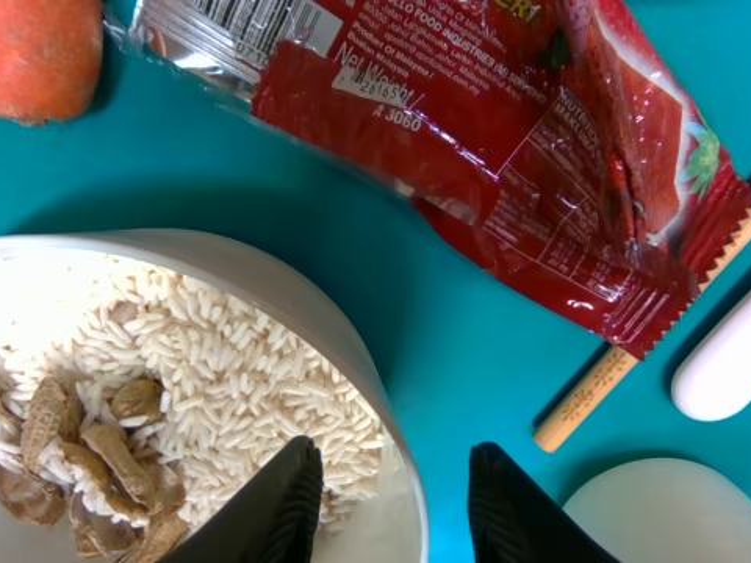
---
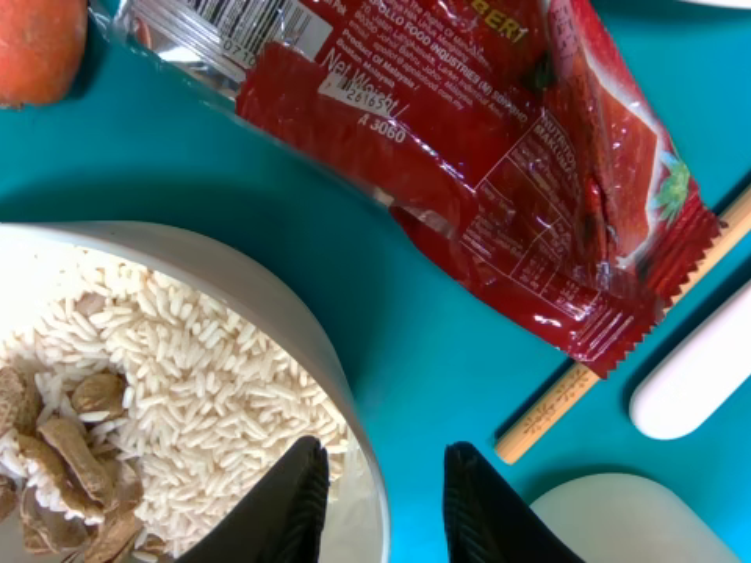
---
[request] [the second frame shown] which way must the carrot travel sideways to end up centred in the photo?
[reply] Right.
